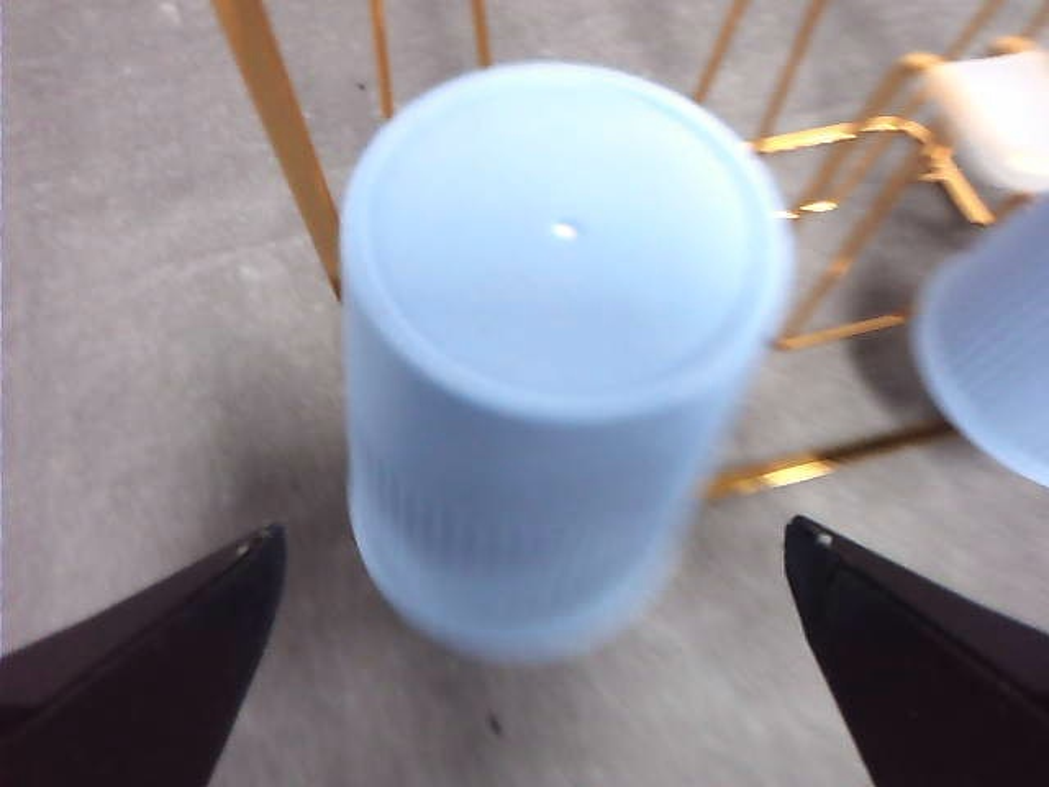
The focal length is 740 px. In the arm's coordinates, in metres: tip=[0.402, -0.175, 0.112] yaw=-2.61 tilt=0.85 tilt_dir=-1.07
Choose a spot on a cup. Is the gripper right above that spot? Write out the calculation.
Cup: at (556, 353)
Where the gripper would land: (536, 545)
Gap right in the image ≈ 0.001 m
Gap up in the image ≈ 0.009 m
Image right, in the arm's axes = (cos(yaw), sin(yaw)) = (cos(-2.61), sin(-2.61)) = (-0.862, -0.507)
Image up, in the arm's axes = (-sin(yaw), cos(yaw)) = (0.507, -0.862)
Move = gap right × image right + gap up × image up = 0.001 × (-0.862, -0.507) + 0.009 × (0.507, -0.862) = (0.004, -0.008) m
Target = tip + move = (0.402, -0.175) + (0.004, -0.008) = (0.406, -0.183) m
Length of the move = √(0.004² + (-0.008)²) = 0.009 m
Lined up (within 0.02 m)? 0.009 < 0.02, so yes
